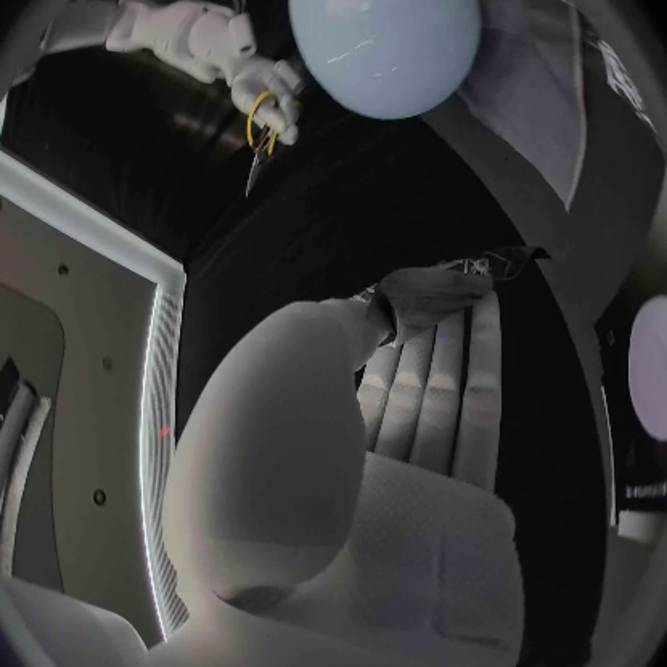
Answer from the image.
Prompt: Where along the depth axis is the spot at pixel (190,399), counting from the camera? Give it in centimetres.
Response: Roughly 105.1 centimetres.

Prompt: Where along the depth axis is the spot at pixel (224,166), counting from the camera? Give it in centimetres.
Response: Roughly 102.4 centimetres.

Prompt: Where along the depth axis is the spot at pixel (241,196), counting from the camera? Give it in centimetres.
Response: Roughly 118.8 centimetres.

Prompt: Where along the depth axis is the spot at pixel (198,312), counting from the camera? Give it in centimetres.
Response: Roughly 120.6 centimetres.

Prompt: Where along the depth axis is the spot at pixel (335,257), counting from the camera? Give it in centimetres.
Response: Roughly 80.6 centimetres.

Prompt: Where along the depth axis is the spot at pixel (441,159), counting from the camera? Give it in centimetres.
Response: Roughly 68.0 centimetres.

